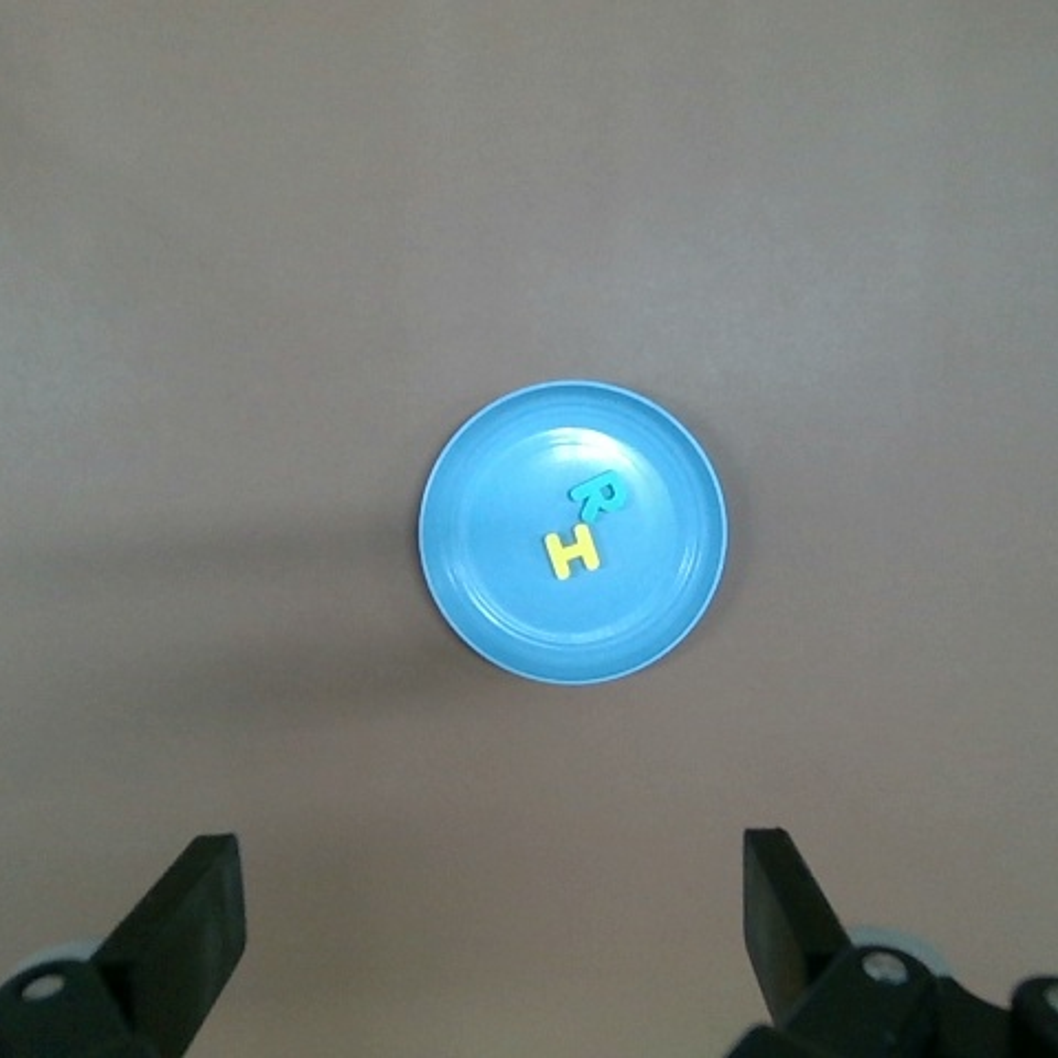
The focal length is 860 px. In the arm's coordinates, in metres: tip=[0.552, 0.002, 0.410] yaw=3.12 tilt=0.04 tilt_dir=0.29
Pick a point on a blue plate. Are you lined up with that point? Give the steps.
Blue plate: at (574, 519)
Spot straight below the gripper: (553, 544)
Error right in the picture ≈ 0.014 m
Error up in the picture ≈ 0.016 m
Picture right, in the arm's axes = (cos(yaw), sin(yaw)) = (cos(3.12), sin(3.12)) = (-1.000, 0.022)
Picture up, in the arm's axes = (-sin(yaw), cos(yaw)) = (-0.022, -1.000)
Move = error right · picture right + error up · picture up = 0.014 · (-1.000, 0.022) + 0.016 · (-0.022, -1.000) = (-0.014, -0.016) m
Goal = tip + move = (0.552, 0.002) + (-0.014, -0.016) = (0.538, -0.014) m
Length of the move = √((-0.014)² + (-0.016)²) = 0.021 m
Lined up (within 0.02 m)? 0.021 ≥ 0.02, so no
